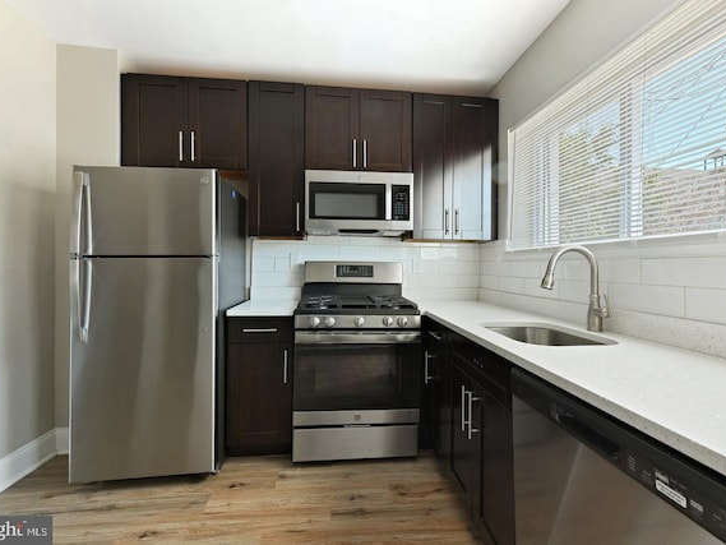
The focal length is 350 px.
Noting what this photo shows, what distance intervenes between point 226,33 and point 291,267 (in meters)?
1.55

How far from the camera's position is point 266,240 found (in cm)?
274

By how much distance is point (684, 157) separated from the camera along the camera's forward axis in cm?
120

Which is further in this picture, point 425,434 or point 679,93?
point 425,434

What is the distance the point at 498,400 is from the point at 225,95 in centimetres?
247

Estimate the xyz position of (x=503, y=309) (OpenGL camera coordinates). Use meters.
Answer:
(0.96, -0.25, -2.35)

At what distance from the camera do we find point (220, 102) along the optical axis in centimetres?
239

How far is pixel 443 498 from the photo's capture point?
1.82 metres

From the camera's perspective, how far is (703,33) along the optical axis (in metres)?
1.14

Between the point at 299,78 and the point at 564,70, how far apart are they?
67.6 inches

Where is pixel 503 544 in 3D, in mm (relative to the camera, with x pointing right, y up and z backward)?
(511, -987, -1252)

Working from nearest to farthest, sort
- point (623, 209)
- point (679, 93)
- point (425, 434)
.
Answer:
point (679, 93)
point (623, 209)
point (425, 434)

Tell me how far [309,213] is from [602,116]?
172cm

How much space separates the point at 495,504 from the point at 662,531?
0.81m

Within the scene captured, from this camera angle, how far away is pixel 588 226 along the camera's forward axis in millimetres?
1711

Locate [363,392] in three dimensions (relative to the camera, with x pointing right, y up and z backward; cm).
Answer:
(0, -74, -214)

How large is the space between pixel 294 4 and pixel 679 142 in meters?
1.86

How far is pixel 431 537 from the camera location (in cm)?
156

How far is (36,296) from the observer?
2.15 m

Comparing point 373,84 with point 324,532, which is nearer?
point 324,532

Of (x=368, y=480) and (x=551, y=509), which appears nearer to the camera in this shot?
(x=551, y=509)

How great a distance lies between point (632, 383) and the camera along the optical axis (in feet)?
2.77

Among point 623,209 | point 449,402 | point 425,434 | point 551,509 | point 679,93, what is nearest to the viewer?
point 551,509
